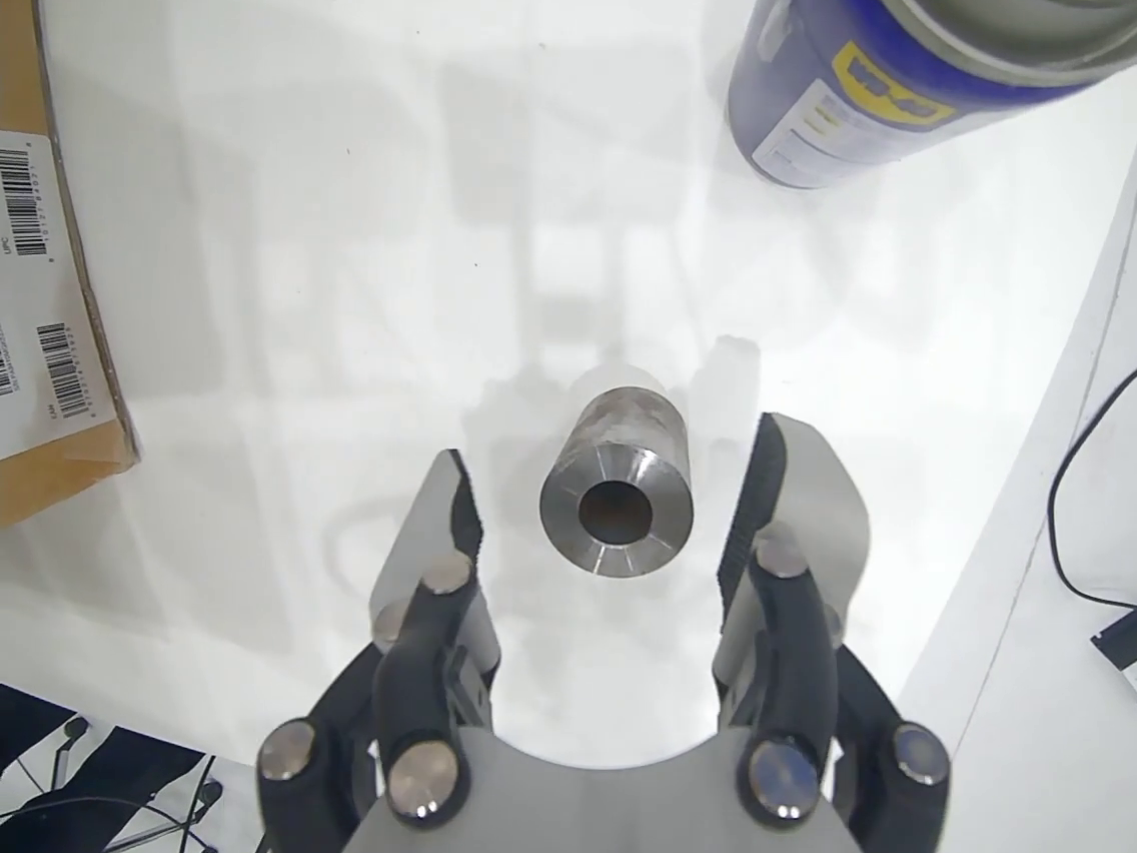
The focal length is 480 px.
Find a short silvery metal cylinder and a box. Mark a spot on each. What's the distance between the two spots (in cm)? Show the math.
Short silvery metal cylinder: at (616, 506), depth ~ 12.5 cm
Box: at (95, 448), depth ~ 16.8 cm
Gap across the image ~ 19.4 cm
Depth gap = 16.8 - 12.5 = 4.3 cm
Total distance = sqrt(gap across the image**2 + depth gap**2) = sqrt(19.4**2 + 4.3**2) = 19.9 cm
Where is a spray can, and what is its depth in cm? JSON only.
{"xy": [901, 25], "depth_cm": 4.4}
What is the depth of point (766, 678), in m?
0.067
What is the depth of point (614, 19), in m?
0.117
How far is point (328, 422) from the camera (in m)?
0.174
